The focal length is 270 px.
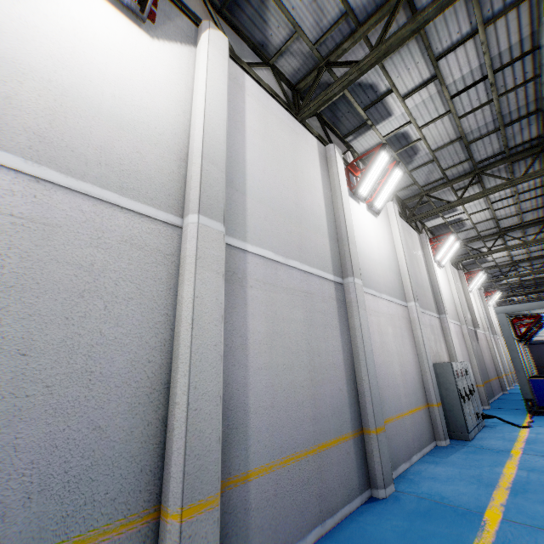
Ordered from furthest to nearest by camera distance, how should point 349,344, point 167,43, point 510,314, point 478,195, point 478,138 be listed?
point 510,314, point 478,195, point 478,138, point 349,344, point 167,43

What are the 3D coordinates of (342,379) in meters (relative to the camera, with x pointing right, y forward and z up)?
(1.34, 5.20, -2.06)

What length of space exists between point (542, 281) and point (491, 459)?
2925cm

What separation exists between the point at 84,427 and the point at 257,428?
2008 mm

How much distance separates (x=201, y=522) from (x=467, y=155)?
12.4 metres

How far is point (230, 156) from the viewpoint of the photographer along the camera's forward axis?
457 cm

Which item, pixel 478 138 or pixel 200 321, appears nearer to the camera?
pixel 200 321

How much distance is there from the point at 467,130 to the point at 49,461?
12.0m

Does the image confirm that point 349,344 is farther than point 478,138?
No

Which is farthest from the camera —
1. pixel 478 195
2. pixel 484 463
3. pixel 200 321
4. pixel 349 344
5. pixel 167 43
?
pixel 478 195

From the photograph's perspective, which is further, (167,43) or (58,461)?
(167,43)

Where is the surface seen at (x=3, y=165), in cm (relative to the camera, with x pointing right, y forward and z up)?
(-233, 236, 93)

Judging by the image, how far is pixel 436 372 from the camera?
351 inches

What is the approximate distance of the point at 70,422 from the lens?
223 cm

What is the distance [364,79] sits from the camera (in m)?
7.03

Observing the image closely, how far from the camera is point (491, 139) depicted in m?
9.13

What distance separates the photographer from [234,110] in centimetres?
497

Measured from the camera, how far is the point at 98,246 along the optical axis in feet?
8.97

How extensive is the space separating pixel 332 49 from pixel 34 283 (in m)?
7.47

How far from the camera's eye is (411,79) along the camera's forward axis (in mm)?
7078

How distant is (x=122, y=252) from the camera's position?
2.89 metres

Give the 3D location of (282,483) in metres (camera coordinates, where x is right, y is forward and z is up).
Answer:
(0.14, 3.59, -2.79)

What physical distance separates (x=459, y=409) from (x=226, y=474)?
8360mm
